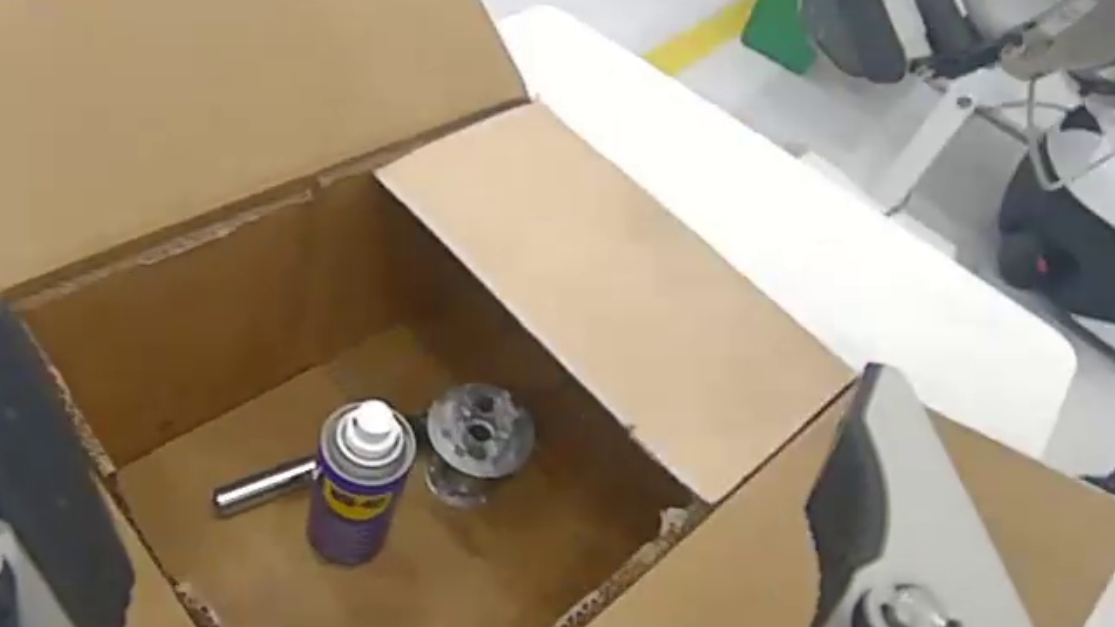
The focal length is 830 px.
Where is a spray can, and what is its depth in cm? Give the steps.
Position in the image: (363, 486)
Edges: (312, 473), (402, 491)
Size in pixels = sqrt((402 - 312)**2 + (491 - 473)**2) = 92 px
True size ~ 4.2 cm
Distance from the camera = focal length * true size / size in pixels = 830 * 4.2 / 92 = 37.9 cm
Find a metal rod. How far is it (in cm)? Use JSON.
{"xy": [262, 486], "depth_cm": 46.0}
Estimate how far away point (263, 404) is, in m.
0.503
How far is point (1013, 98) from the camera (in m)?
2.118
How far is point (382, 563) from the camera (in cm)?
45.8
